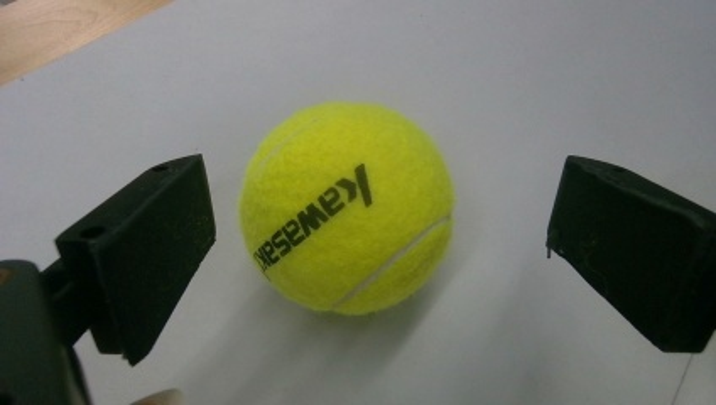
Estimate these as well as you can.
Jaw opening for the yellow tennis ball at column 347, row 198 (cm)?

Probably around 5.9 cm.

